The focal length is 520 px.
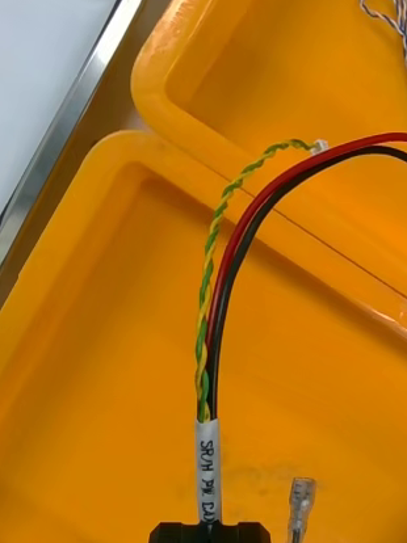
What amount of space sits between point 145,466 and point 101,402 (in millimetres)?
51

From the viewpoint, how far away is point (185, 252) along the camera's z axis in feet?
1.023

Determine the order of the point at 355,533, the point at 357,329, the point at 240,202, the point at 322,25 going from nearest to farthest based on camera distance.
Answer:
the point at 240,202, the point at 322,25, the point at 357,329, the point at 355,533

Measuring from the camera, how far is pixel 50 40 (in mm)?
296

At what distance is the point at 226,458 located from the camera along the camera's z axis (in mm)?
330

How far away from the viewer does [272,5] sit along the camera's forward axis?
290mm

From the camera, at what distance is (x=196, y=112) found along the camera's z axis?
0.983 feet

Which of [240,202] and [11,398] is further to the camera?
[11,398]

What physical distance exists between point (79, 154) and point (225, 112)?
3.48 inches

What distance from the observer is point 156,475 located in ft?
1.092

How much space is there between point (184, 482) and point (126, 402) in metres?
0.066

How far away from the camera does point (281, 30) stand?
0.292 metres

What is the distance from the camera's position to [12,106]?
30.2 centimetres

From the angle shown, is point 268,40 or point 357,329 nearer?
point 268,40

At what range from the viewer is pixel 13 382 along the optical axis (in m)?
0.317

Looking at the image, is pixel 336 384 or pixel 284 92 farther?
pixel 336 384

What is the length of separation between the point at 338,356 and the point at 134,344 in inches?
4.95

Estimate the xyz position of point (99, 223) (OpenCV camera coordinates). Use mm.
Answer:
(-53, -24, 268)

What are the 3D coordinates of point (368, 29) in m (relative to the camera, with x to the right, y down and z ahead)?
(0.092, -0.135, 0.289)

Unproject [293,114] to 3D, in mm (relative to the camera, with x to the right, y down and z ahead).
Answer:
(51, -90, 298)

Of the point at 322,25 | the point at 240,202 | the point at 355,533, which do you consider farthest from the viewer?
the point at 355,533

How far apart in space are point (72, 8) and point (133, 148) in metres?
0.112

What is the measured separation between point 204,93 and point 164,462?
229mm
